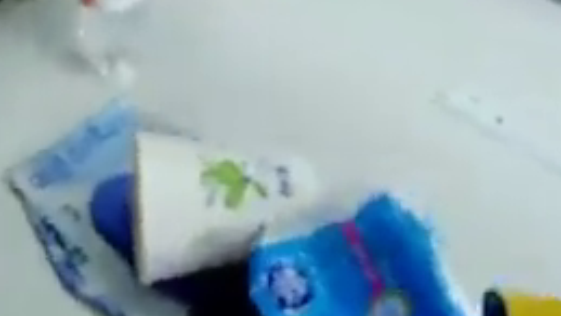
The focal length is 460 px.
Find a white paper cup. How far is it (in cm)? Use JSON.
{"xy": [206, 198], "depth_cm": 18.9}
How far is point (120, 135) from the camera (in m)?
0.308
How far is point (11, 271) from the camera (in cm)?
21.9
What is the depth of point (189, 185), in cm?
19.0
